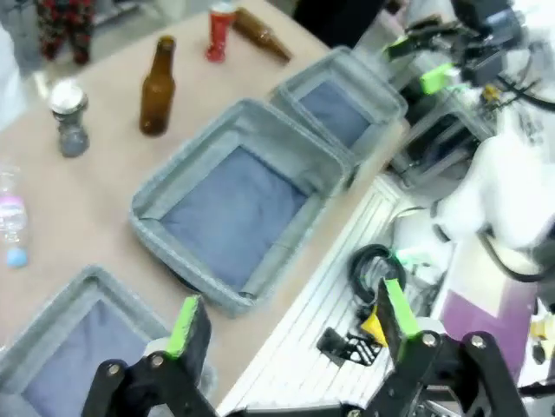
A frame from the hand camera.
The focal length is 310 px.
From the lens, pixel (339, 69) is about 71.9 centimetres away.
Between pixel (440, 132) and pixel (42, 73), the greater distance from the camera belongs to pixel (440, 132).
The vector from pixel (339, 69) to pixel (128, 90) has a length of 49.7 centimetres.
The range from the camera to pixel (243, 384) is 53.9 centimetres.
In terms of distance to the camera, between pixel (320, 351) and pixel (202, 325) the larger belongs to pixel (320, 351).
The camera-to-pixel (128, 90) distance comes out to 52.2 centimetres.
